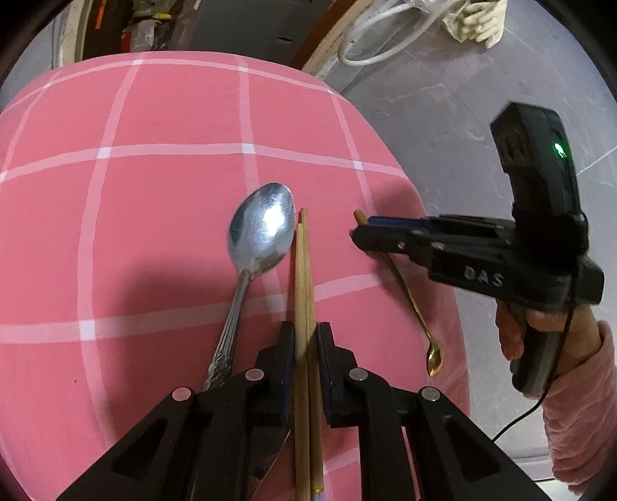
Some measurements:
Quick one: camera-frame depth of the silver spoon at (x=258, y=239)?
About 12.1 cm.
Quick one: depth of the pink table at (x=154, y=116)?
About 11.5 cm.
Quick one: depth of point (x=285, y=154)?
About 16.2 cm.
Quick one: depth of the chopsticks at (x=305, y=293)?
About 12.7 cm.
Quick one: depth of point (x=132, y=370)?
About 8.0 cm.
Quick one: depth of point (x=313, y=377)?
About 10.9 cm.
